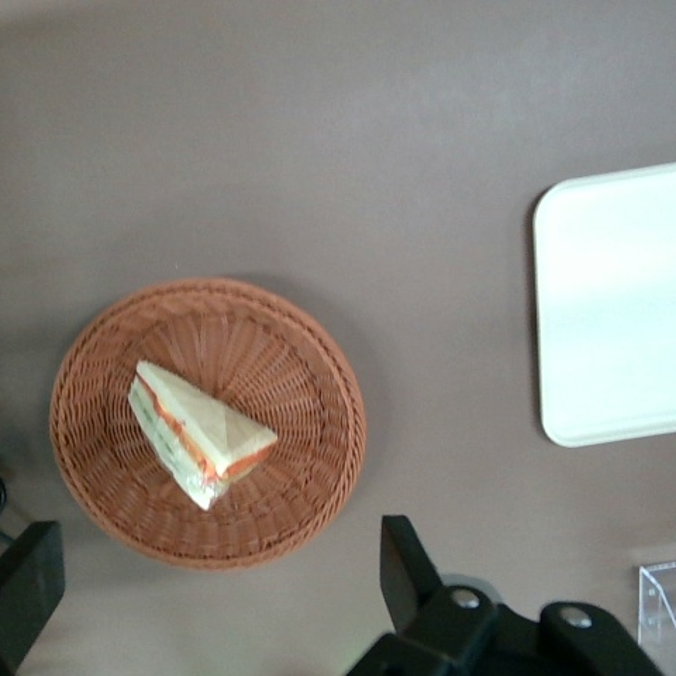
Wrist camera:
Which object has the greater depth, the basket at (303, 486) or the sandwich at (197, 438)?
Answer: basket
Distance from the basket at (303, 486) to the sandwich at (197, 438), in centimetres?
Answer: 15.1
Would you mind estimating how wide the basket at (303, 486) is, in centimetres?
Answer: 29.1
